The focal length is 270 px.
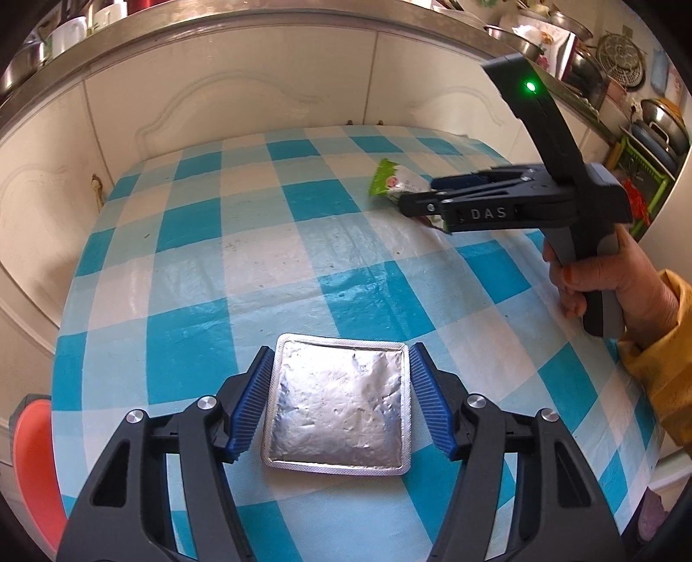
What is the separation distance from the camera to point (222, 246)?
0.563 ft

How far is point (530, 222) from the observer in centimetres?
11.2

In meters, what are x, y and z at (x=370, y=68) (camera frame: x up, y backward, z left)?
(0.303, -0.283, -0.041)

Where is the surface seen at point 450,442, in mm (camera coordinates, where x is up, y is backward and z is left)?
(-47, -62, -31)

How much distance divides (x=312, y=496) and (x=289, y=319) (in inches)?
3.64

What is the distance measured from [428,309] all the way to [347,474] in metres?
0.105

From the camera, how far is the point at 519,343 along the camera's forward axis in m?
0.145

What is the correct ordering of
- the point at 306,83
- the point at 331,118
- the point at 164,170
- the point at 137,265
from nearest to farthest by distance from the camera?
the point at 137,265 < the point at 164,170 < the point at 306,83 < the point at 331,118

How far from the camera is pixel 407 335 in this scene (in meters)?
0.143

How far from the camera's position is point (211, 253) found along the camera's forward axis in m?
0.167

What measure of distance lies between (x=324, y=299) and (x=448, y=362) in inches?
3.14

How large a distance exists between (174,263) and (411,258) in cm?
16.7

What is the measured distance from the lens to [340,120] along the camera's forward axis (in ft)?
1.124

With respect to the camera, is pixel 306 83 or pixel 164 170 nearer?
pixel 164 170

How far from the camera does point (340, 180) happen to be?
0.782 ft

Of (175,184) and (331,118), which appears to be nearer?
(175,184)

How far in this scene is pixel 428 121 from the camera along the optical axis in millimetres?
384

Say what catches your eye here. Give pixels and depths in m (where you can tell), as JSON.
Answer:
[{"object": "green rack", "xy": [644, 180]}, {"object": "yellow sleeve", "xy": [661, 368]}, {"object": "green light", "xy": [529, 87]}, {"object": "square foil pouch", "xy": [340, 407], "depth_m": 0.100}, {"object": "table", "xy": [242, 276], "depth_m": 0.157}]
